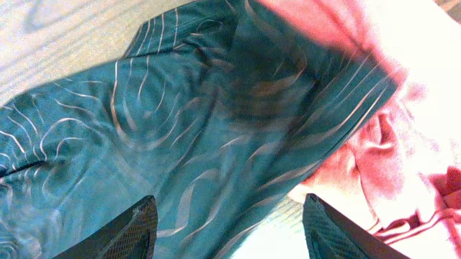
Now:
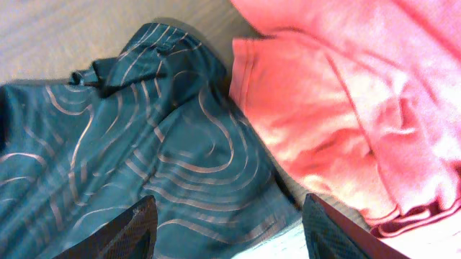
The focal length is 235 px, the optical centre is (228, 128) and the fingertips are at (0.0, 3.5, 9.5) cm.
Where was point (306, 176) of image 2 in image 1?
[294, 187]
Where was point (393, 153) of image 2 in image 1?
[374, 167]
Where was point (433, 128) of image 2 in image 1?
[409, 142]
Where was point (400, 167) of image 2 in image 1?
[379, 181]
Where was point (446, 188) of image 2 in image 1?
[424, 200]
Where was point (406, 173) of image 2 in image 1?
[385, 187]
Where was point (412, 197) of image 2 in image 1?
[391, 210]
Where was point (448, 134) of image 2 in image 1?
[423, 149]
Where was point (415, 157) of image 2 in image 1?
[393, 171]
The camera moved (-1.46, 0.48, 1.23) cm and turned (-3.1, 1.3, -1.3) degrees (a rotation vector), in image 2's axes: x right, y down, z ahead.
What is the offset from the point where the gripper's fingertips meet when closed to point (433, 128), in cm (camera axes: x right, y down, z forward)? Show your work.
Match in image 1: (409, 142)
Lens distortion: small
Without the rotation = (409, 142) rotated by (3.1, -1.3, 1.3) degrees = (400, 133)
Disparity in x = 400 - 433 = -33 px
Pixels from centre = 400 - 228 = 172 px
Depth = (focal length × move right - pixels from centre × move ahead) / disparity = (235 × (-1.46) - 172 × 1.23) / (-33) = (-343.1 - 211.56) / (-33) = -554.66 / (-33) = 16.8 cm
Right of the camera ≈ 14.9 cm
Down from the camera ≈ 0.0 cm
From the fingertips = (right, down, depth) - fingertips = (14.9, 0.0, 16.8) - (0.0, 3.5, 9.5) = (14.9, -3.5, 7.3) cm
Between the fingers? no
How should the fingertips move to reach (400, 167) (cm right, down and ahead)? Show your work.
Match in image 1: (379, 181)
Lens distortion: small
Without the rotation = (379, 181) rotated by (3.1, -1.3, 1.3) degrees = (369, 170)
Disparity in x = 369 - 400 = -31 px
Pixels from centre = 369 - 228 = 141 px
Depth = (focal length × move right - pixels from centre × move ahead) / disparity = (235 × (-1.46) - 141 × 1.23) / (-31) = (-343.1 - 173.43) / (-31) = -516.53 / (-31) = 16.7 cm
Right of the camera ≈ 12.4 cm
Down from the camera ≈ 2.8 cm
From the fingertips = (right, down, depth) - fingertips = (12.4, 2.8, 16.7) - (0.0, 3.5, 9.5) = (12.4, -0.7, 7.2) cm
Between the fingers? no
